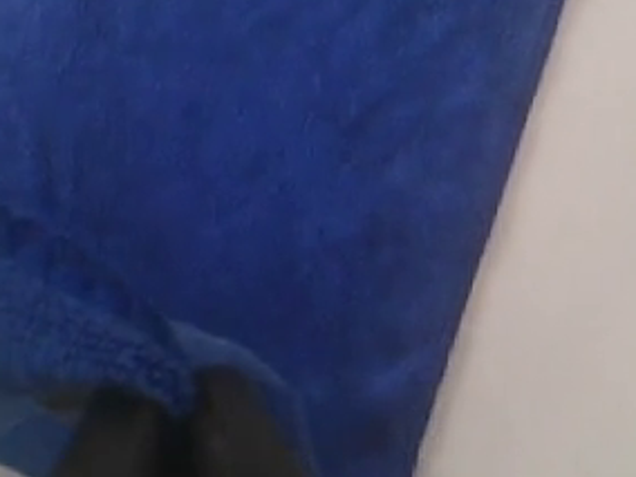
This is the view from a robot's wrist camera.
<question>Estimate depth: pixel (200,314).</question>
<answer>40.5 cm</answer>
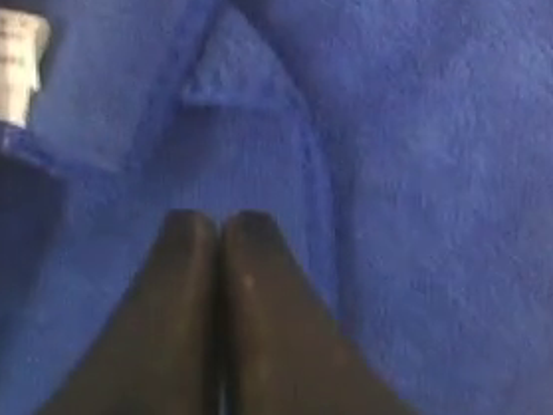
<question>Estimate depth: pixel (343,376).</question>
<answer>8.8 cm</answer>
